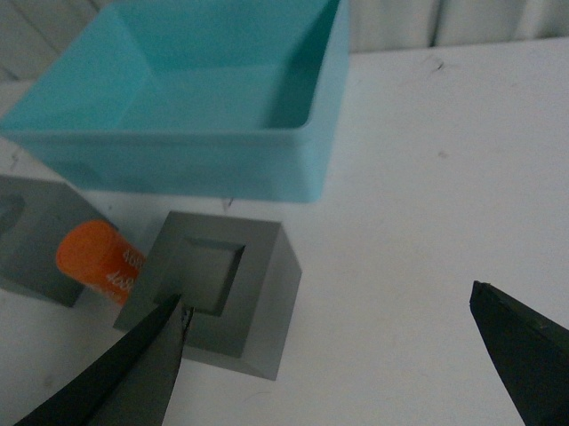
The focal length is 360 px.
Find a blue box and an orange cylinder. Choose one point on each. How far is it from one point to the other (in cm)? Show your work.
Blue box: pixel (210, 98), depth ≈ 46.7 cm
Orange cylinder: pixel (95, 255), depth ≈ 25.7 cm
Offset in the image plane ≈ 19.0 cm
Depth offset = 46.7 − 25.7 = 21.0 cm
Distance = √(offset in the image plane² + depth offset²) = √(19.0² + 21.0²) = 28.3 cm
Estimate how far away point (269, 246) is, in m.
0.230
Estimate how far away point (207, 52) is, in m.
0.473
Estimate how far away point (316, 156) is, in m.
0.300
